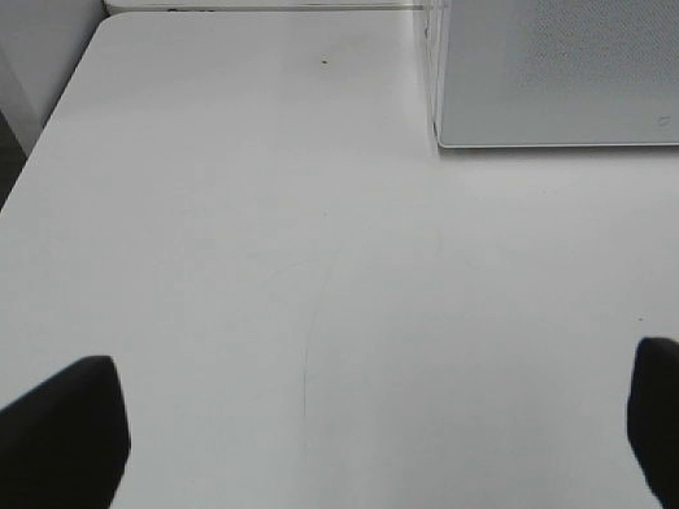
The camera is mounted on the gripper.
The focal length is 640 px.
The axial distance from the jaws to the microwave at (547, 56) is 15.0 inches.
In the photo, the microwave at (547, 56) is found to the right of the gripper.
